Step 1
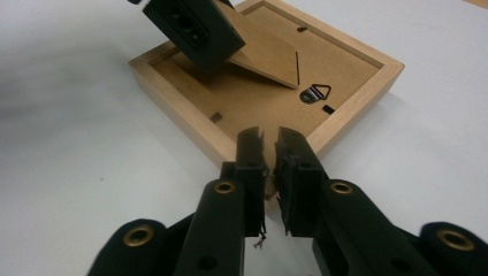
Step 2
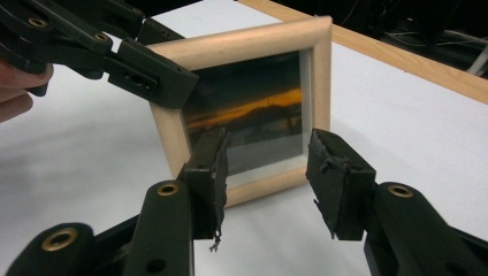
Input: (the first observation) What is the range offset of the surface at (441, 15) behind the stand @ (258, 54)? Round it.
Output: around 11 centimeters
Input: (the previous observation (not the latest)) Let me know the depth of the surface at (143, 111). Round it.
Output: around 17 centimeters
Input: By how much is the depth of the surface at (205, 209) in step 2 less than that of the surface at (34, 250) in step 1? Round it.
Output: 5 centimeters
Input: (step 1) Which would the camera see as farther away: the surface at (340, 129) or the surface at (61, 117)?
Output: the surface at (61, 117)
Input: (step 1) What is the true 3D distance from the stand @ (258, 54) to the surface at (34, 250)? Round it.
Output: around 15 centimeters
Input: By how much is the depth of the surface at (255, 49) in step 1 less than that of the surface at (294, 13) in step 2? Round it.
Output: 37 centimeters
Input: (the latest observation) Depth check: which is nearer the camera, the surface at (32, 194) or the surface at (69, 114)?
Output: the surface at (32, 194)
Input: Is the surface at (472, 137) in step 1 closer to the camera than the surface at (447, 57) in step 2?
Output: yes
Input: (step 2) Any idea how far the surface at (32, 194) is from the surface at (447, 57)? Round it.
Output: around 195 centimeters
